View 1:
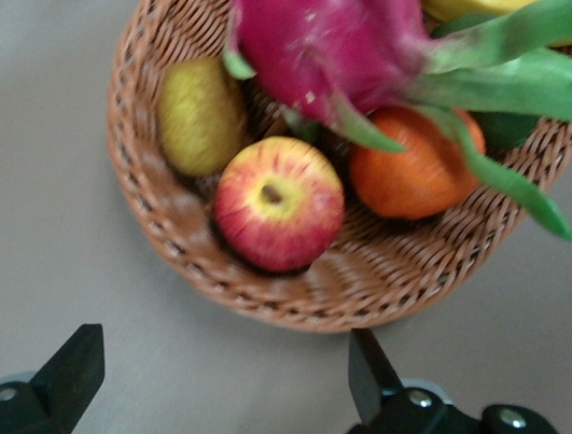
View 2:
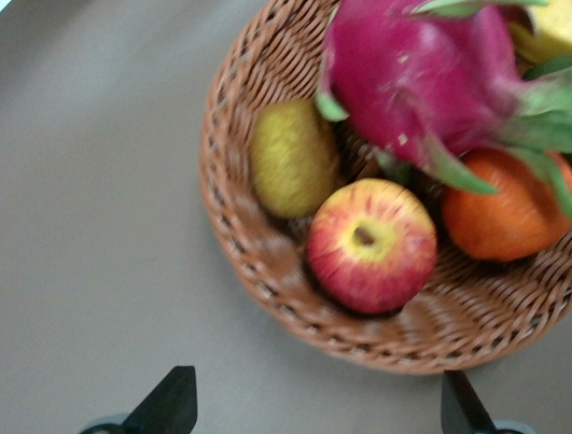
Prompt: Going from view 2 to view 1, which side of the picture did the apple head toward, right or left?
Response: left

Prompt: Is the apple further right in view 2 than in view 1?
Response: yes

